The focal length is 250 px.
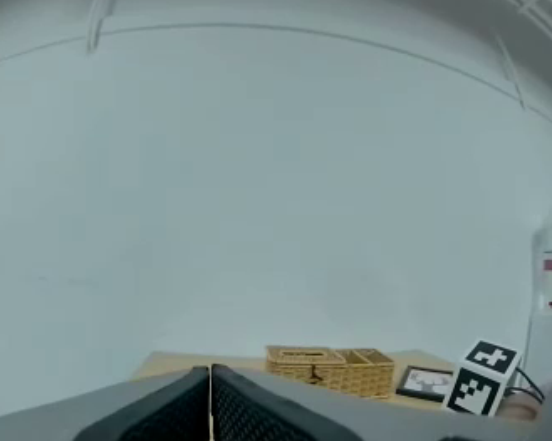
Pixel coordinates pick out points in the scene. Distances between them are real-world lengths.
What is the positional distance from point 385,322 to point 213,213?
73.3cm

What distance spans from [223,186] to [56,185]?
63.8 cm

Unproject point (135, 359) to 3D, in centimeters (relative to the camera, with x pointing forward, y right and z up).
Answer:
(67.1, -44.2, -46.5)

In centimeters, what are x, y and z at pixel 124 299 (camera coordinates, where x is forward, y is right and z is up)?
(70.2, -48.3, -26.0)

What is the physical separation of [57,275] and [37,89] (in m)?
0.861

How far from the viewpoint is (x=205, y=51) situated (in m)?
0.946

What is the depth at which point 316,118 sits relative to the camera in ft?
3.247

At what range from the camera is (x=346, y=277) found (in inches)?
35.33

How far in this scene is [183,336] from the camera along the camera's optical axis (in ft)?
2.388

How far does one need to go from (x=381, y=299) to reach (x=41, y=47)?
189.2cm

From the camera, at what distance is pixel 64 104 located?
2.506 ft

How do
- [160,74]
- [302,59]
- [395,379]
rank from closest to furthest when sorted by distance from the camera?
[395,379]
[160,74]
[302,59]

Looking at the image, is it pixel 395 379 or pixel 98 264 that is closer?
pixel 395 379

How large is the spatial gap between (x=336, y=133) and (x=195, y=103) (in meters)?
0.547

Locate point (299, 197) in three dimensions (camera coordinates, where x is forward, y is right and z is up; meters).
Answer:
(0.909, 0.082, 0.082)

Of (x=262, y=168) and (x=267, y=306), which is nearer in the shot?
(x=267, y=306)

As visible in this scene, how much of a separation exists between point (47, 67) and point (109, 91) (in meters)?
0.410

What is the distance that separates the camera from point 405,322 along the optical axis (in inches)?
36.57

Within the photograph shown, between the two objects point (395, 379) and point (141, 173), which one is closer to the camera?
point (395, 379)

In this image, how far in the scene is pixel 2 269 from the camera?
1.936ft

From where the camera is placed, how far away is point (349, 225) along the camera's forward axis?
0.936m

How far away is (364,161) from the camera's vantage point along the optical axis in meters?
1.003

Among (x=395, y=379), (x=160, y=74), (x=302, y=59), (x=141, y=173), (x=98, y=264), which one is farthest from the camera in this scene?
(x=302, y=59)
